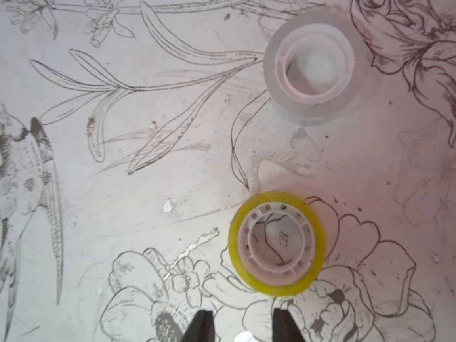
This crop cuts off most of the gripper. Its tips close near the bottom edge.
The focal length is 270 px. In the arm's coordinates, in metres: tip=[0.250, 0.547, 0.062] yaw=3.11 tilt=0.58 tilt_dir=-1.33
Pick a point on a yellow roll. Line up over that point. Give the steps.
Yellow roll: pixel (276, 289)
Where the gripper would land: (258, 287)
Offset right in the image ≈ 0.010 m
Offset up in the image ≈ 0.004 m
Image right, in the arm's axes = (cos(yaw), sin(yaw)) = (cos(3.11), sin(3.11)) = (-1.000, 0.032)
Image up, in the arm's axes = (-sin(yaw), cos(yaw)) = (-0.032, -1.000)
Move = offset right × image right + offset up × image up = 0.010 × (-1.000, 0.032) + 0.004 × (-0.032, -1.000) = (-0.010, -0.004) m
New position = tip + move = (0.250, 0.547) + (-0.010, -0.004) = (0.240, 0.543) m
Distance to move = √((-0.010)² + (-0.004)²) = 0.011 m
Already lined up (within 0.02 m)? 0.011 < 0.02, so yes
